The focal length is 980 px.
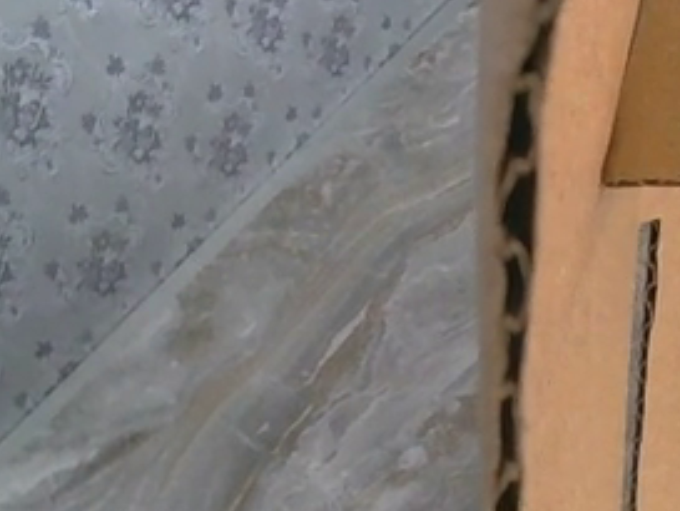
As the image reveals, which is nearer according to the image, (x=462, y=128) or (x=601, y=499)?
(x=601, y=499)

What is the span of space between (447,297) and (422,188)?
0.308 feet

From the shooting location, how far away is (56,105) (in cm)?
54.1

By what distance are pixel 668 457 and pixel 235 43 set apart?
51.9cm

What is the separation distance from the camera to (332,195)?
681mm

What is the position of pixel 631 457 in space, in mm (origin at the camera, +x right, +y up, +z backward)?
(45, -31, -145)

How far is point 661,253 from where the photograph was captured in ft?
0.46

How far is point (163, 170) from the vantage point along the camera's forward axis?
629 mm

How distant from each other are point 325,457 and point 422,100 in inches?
11.52

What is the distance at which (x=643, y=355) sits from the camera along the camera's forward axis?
0.464 ft

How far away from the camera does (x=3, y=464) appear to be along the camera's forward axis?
0.58 metres

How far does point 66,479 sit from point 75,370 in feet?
0.24

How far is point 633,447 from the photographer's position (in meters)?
0.14

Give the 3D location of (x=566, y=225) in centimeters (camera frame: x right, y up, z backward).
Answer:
(2.7, 0.4, -11.5)

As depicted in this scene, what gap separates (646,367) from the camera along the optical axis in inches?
5.63

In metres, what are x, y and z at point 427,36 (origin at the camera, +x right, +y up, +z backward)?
(0.070, 0.170, -0.772)

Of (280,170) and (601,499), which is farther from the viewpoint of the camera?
(280,170)

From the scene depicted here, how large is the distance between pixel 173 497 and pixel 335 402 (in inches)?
4.08

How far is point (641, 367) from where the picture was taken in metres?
0.14
